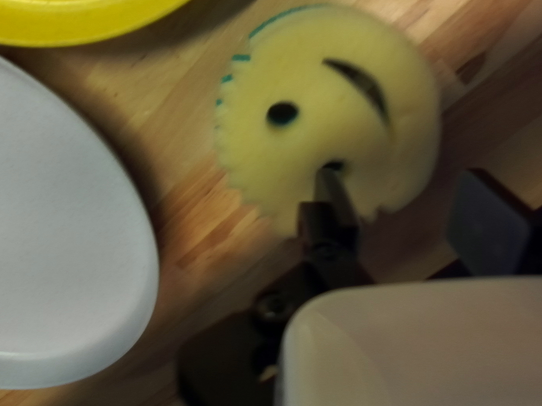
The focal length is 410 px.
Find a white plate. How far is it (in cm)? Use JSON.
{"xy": [14, 263], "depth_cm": 26.5}
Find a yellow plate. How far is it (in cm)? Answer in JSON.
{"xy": [40, 23], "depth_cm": 18.0}
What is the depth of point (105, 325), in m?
0.285
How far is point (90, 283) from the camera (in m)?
0.269
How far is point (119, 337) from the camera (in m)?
0.275
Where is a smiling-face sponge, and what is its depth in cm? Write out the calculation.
Location: (328, 99)
Opposite edges: (217, 135), (437, 95)
Size in the image = √((437 - 217)² + (135 - 95)²) = 224 px
Physical size ≈ 9.1 cm
Distance from the camera = focal length × physical size / size in the image = 410 × 9.1 / 224 = 16.7 cm
